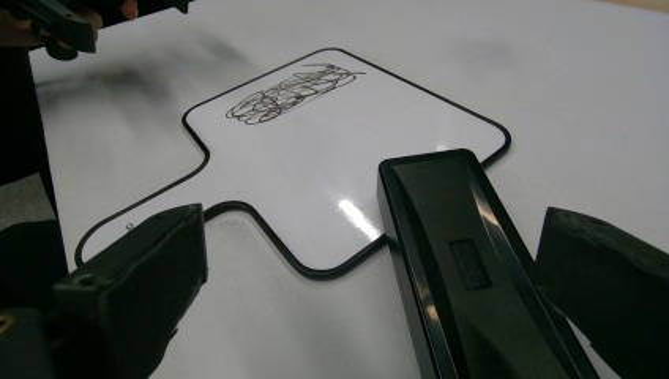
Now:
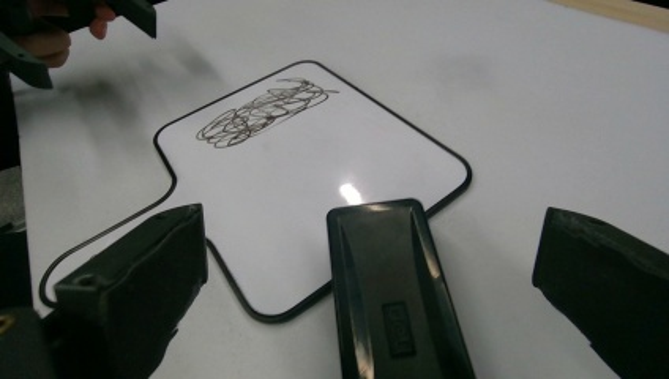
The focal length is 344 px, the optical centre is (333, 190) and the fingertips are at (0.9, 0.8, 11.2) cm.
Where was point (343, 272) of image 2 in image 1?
[403, 214]
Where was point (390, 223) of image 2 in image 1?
[446, 169]
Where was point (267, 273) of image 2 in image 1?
[314, 233]
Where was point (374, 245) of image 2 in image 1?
[433, 189]
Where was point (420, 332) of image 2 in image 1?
[493, 266]
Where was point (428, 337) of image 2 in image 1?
[502, 270]
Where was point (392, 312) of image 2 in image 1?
[460, 249]
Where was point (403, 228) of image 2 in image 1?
[460, 173]
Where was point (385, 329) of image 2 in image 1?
[456, 263]
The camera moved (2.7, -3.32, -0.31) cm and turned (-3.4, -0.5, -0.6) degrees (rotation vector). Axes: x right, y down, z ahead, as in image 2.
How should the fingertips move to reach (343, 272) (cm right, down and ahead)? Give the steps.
Match in image 1: (403, 214)
Lens distortion: small
Corrected for the turn = (403, 214) rotated by (3.4, 0.5, 0.6) degrees = (406, 194)
Disparity in y = 194 - 272 = -78 px
Pixels from centre = 194 - 190 = 4 px
Depth = (focal length * move down - pixels from centre * move ahead) / disparity = (344 * (-3.32) - 4 * (-0.31)) / (-78) = (-1142.08 - (-1.24)) / (-78) = -1140.84 / (-78) = 14.6 cm
Right of the camera = (x - centre x) * depth / focal length = (343 - 333) * 14.6 / 344 = 0.4 cm
Down from the camera = (y - centre y) * depth / focal length = (272 - 190) * 14.6 / 344 = 3.5 cm
From the fingertips = (right, down, depth) - fingertips = (0.4, 3.5, 14.6) - (0.9, 0.8, 11.2) = (-0.5, 2.7, 3.4) cm
Between the fingers? no
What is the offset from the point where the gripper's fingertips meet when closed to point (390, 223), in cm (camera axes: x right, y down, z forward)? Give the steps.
Match in image 1: (446, 169)
Lens distortion: small
Corrected for the turn = (446, 169) rotated by (3.4, 0.5, 0.6) degrees = (450, 150)
Disparity in y = 150 - 223 = -73 px
Pixels from centre = 150 - 190 = -40 px
Depth = (focal length * move down - pixels from centre * move ahead) / disparity = (344 * (-3.32) - (-40) * (-0.31)) / (-73) = (-1142.08 - 12.4) / (-73) = -1154.48 / (-73) = 15.8 cm
Right of the camera = (x - centre x) * depth / focal length = (390 - 333) * 15.8 / 344 = 2.6 cm
Down from the camera = (y - centre y) * depth / focal length = (223 - 190) * 15.8 / 344 = 1.5 cm
From the fingertips = (right, down, depth) - fingertips = (2.6, 1.5, 15.8) - (0.9, 0.8, 11.2) = (1.7, 0.7, 4.6) cm
Between the fingers? no
